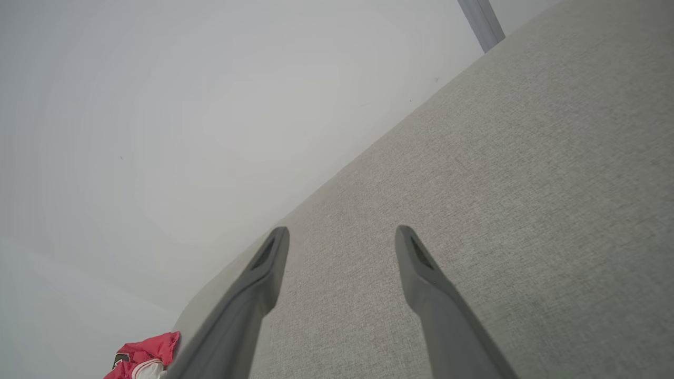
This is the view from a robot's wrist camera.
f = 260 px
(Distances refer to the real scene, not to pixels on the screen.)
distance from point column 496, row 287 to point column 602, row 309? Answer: 5 cm
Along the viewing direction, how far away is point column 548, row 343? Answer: 14 cm
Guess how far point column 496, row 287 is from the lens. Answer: 17 cm
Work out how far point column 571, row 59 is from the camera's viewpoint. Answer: 25 cm
